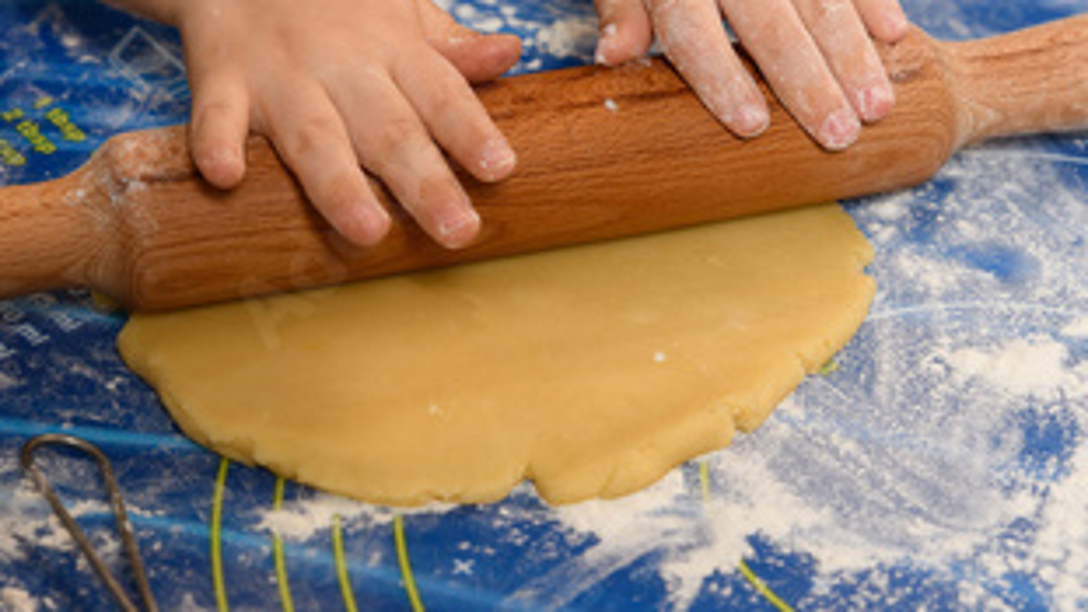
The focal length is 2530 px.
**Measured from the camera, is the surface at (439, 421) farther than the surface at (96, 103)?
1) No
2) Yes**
1

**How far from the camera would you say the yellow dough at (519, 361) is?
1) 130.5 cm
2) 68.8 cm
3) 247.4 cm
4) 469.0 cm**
2

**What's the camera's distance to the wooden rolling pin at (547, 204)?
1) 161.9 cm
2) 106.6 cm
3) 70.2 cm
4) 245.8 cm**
3

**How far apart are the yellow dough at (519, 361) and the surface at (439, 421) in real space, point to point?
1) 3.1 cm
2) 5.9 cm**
1

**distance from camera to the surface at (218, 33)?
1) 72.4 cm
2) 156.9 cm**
1

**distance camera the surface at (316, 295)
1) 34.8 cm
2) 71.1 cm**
2

